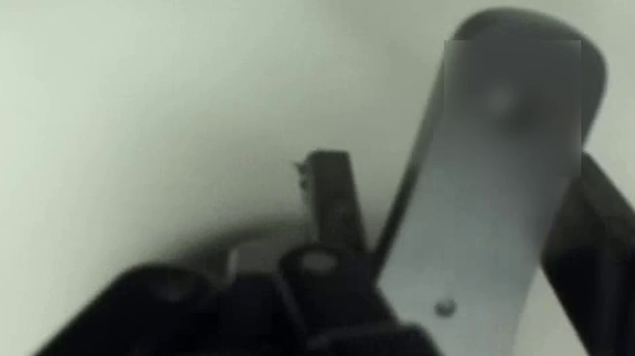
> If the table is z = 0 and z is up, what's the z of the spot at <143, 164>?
0.0 in
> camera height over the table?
7.9 in
